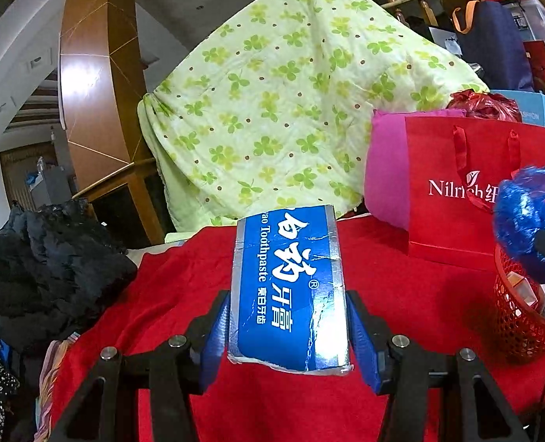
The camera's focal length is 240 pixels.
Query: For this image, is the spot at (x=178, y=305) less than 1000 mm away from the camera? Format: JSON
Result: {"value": true}
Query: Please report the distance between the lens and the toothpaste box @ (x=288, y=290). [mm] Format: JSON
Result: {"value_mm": 103}
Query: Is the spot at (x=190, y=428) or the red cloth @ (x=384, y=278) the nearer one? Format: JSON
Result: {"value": "spot at (x=190, y=428)"}
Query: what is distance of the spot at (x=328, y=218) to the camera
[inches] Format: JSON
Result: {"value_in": 4.8}
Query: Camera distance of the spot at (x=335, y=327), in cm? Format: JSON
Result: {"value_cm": 9.1}
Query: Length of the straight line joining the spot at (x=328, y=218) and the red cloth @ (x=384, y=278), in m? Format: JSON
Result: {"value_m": 0.435}
